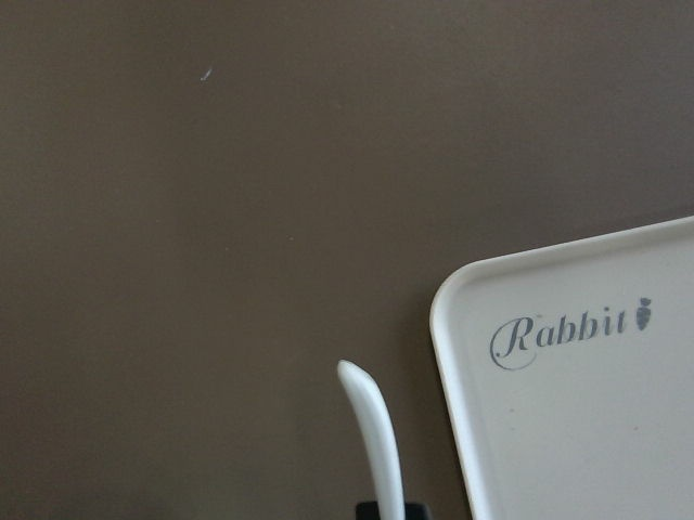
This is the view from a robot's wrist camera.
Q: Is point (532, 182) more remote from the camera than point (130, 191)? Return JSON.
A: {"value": false}
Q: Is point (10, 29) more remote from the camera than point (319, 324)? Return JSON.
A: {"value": true}
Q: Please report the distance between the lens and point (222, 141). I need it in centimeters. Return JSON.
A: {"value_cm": 32.8}
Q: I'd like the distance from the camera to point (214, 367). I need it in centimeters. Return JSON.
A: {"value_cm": 31.9}
